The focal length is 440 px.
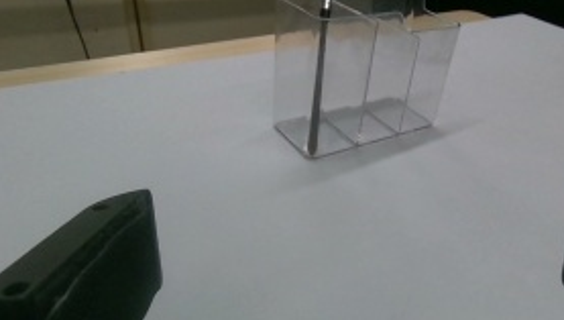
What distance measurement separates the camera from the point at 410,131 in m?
0.35

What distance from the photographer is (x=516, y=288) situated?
0.22m

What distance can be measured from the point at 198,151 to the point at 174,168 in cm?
2.5

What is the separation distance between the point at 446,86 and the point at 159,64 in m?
0.31

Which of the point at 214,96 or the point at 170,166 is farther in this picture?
the point at 214,96

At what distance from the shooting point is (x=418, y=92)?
0.33m

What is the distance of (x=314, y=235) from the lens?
25.3 centimetres

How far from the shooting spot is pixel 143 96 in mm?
386

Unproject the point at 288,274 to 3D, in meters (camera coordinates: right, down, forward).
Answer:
(0.004, 0.060, 0.229)

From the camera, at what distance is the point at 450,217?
0.886 ft

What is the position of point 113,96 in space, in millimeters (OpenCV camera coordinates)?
(-140, -52, 383)

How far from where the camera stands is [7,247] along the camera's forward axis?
0.789 feet

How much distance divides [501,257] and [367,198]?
0.09 meters

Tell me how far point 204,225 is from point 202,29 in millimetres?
1454

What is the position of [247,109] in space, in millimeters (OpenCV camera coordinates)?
(-28, -42, 377)

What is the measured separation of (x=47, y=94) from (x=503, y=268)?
36.5cm

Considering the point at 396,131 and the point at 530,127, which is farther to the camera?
the point at 530,127

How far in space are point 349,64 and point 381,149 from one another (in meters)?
0.08

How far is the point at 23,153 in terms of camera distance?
312 mm

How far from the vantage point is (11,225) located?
0.833ft

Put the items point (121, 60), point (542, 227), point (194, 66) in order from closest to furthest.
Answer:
point (542, 227) < point (194, 66) < point (121, 60)

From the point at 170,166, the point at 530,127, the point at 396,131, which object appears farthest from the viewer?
the point at 530,127
